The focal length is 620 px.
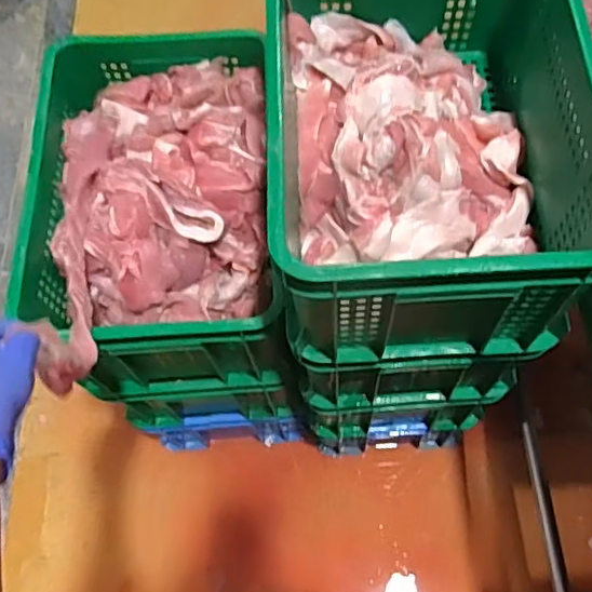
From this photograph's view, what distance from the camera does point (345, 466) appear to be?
55.62 inches

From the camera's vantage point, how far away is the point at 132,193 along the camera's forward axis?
0.852 m

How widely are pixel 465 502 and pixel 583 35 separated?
1.050 metres

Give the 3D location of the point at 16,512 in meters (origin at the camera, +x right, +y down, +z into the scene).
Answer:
(-0.611, 0.479, 1.436)

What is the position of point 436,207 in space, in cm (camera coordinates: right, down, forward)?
(17.4, -10.8, 74.3)

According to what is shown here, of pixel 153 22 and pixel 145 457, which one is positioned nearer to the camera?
pixel 145 457

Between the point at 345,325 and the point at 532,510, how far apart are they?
894 mm

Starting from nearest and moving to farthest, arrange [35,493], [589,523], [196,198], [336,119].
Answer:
[336,119], [196,198], [589,523], [35,493]

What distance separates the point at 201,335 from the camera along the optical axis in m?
0.819

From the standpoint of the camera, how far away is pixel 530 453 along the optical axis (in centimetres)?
117.8

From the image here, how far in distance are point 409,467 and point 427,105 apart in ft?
2.978

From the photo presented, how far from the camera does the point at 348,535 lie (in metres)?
1.359

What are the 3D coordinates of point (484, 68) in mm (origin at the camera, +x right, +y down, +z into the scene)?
(295, -355, 936)

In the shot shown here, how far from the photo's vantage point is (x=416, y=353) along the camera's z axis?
76.5 centimetres

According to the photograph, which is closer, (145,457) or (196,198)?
(196,198)

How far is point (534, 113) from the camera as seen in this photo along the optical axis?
2.556ft

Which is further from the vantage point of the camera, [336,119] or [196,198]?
[196,198]

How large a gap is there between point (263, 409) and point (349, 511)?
1.179 ft

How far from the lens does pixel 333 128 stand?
0.749 metres

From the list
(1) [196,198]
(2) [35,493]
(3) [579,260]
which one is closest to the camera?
(3) [579,260]

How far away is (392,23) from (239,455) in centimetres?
98.4

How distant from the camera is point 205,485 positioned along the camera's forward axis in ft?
4.673

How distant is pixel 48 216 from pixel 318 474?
2.695ft
